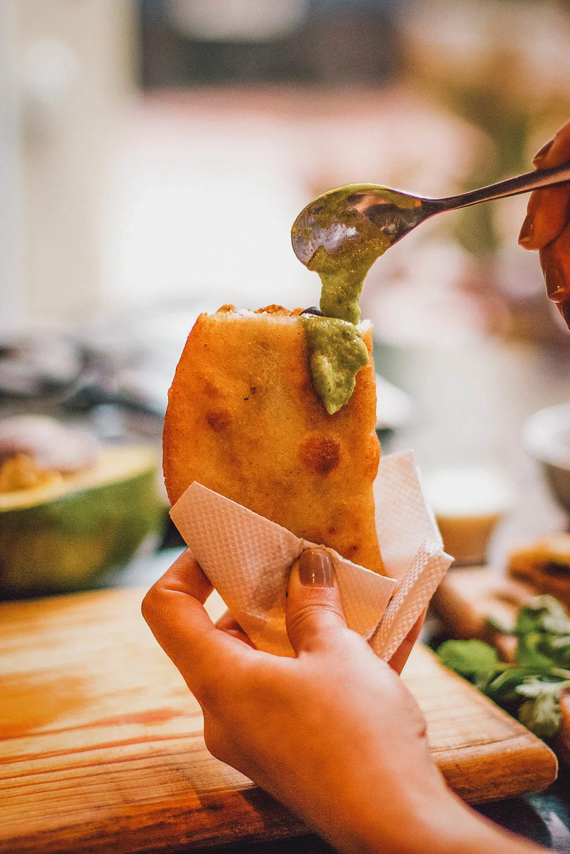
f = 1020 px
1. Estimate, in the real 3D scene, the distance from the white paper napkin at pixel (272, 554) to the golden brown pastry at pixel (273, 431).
50 millimetres
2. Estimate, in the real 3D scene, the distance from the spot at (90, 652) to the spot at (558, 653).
239 millimetres
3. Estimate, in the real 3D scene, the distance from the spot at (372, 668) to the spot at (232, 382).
127 millimetres
